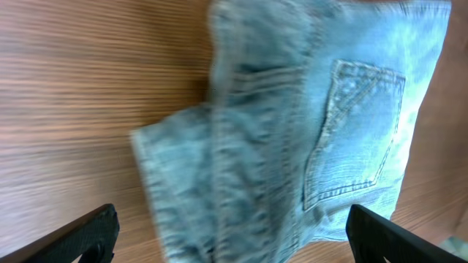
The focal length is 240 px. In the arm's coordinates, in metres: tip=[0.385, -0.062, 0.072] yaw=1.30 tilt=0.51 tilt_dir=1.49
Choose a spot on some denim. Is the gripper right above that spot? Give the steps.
Denim: pixel (273, 169)
Spot straight below the gripper: (177, 146)
Gap right in the image ≈ 0.077 m
Gap up in the image ≈ -0.035 m
Image right, in the arm's axes = (cos(yaw), sin(yaw)) = (cos(1.30), sin(1.30)) = (0.267, 0.964)
Image up, in the arm's axes = (-sin(yaw), cos(yaw)) = (-0.964, 0.267)
Move = gap right · image right + gap up · image up = 0.077 · (0.267, 0.964) + (-0.035) · (-0.964, 0.267) = (0.054, 0.065) m
Target = tip + move = (0.385, -0.062) + (0.054, 0.065) = (0.439, 0.003) m
Distance to move = √(0.054² + 0.065²) = 0.085 m
Lined up (within 0.02 m)? 0.085 ≥ 0.02, so no
